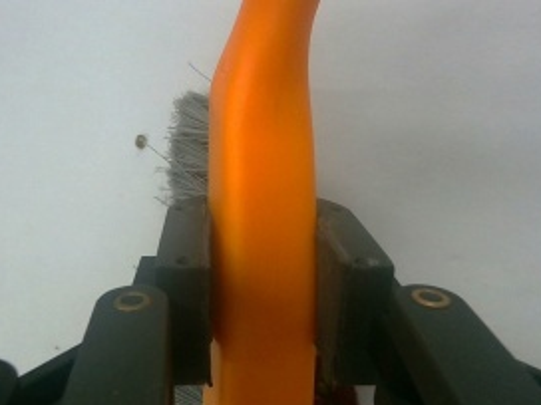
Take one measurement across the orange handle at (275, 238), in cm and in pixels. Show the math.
True size ≈ 2.0 cm
Endpoints: (213, 237), (312, 239)
Apparent size = sqrt((312 - 213)^2 + (239 - 237)^2) = 99 px
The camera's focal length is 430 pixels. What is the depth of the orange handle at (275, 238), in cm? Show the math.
Depth = focal length * true size / apparent size = 430 * 2.0 / 99 = 8.7 cm
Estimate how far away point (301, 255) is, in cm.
8.6
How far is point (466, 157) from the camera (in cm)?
12.4
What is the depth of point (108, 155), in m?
0.184
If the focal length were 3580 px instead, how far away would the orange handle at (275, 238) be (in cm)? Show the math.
Depth = focal length * true size / apparent size = 3580 * 2.0 / 99 = 72.3 cm
